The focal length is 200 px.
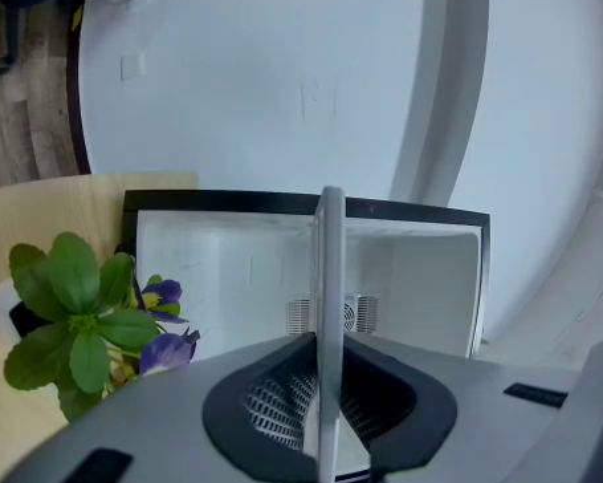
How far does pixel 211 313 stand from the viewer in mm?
350

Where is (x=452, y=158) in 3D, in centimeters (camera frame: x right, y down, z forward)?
(50.1, -27.6, 53.0)

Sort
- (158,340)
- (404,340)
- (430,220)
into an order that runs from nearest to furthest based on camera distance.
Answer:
(158,340), (430,220), (404,340)

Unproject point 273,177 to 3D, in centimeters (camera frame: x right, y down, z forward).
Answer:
(-9.6, -21.8, 65.7)

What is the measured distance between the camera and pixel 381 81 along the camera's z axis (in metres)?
0.499

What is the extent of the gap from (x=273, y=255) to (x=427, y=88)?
2.416ft

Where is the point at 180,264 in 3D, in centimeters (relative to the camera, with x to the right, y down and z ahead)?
(-15.3, 3.0, 23.5)

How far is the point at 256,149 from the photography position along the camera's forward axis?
60.5 cm

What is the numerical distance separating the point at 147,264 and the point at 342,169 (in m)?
0.625

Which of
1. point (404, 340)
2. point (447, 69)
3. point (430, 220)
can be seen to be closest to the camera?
point (430, 220)

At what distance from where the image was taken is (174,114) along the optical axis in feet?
1.719

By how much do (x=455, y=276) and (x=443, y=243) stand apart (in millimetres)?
55

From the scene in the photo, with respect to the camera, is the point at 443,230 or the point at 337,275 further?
the point at 443,230

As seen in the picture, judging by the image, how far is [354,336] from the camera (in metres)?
0.095

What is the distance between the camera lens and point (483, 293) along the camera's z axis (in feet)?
0.702

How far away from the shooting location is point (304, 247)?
394 mm

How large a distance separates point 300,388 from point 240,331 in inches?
12.97

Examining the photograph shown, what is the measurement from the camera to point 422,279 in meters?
0.319

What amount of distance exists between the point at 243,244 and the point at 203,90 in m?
0.518

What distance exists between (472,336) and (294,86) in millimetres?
726

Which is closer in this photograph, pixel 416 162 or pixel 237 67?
pixel 237 67

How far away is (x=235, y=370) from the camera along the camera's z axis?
0.070 m

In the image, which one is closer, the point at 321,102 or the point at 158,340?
the point at 158,340
